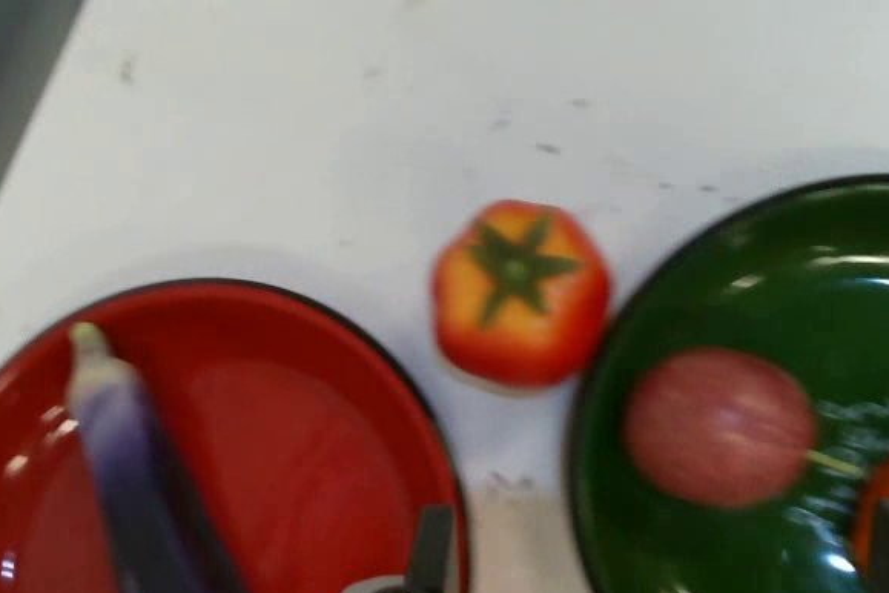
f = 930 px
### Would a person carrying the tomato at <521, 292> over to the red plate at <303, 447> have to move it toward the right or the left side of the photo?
left

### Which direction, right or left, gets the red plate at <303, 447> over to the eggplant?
left

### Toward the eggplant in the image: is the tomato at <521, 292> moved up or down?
down

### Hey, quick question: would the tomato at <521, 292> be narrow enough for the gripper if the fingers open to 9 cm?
yes

